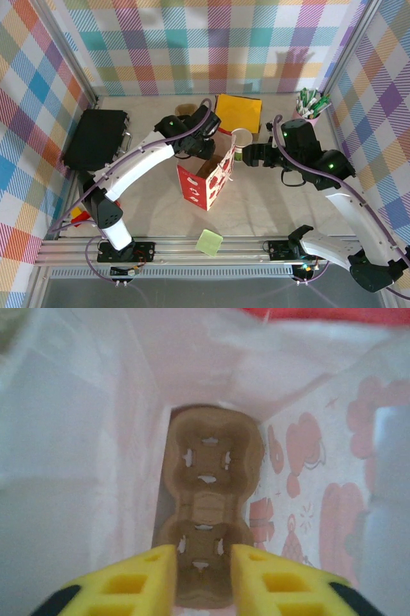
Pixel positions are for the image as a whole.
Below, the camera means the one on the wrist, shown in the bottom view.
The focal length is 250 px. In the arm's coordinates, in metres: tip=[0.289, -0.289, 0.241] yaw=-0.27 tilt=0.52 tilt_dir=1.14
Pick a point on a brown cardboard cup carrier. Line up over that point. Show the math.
Brown cardboard cup carrier: at (208, 500)
Where the gripper would land: (186, 504)
Error right in the image ≈ 0.023 m
Error up in the image ≈ 0.005 m
Image right, in the arm's axes = (cos(yaw), sin(yaw)) = (cos(-0.27), sin(-0.27)) = (0.964, -0.267)
Image up, in the arm's axes = (-sin(yaw), cos(yaw)) = (0.267, 0.964)
Move = error right · image right + error up · image up = 0.023 · (0.964, -0.267) + 0.005 · (0.267, 0.964) = (0.024, -0.001) m
New position = tip + move = (0.289, -0.289) + (0.024, -0.001) = (0.313, -0.290) m
Distance to move = √(0.024² + (-0.001)²) = 0.024 m
Lined up already (within 0.02 m)? 0.024 ≥ 0.02, so no
